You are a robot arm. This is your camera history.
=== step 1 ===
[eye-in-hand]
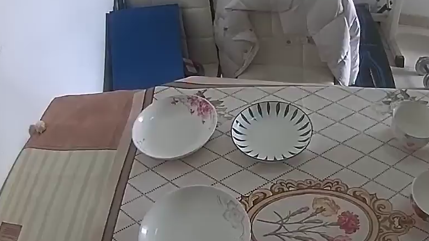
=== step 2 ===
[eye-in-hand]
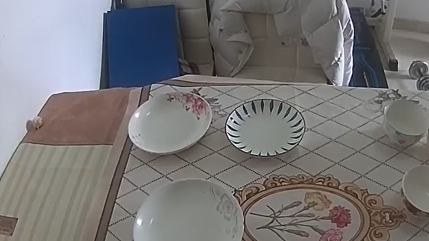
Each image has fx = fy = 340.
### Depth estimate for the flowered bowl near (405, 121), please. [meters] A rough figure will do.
0.75m

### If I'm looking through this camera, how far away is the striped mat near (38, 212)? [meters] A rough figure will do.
0.66m

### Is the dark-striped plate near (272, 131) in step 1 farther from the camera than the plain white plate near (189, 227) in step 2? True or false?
true

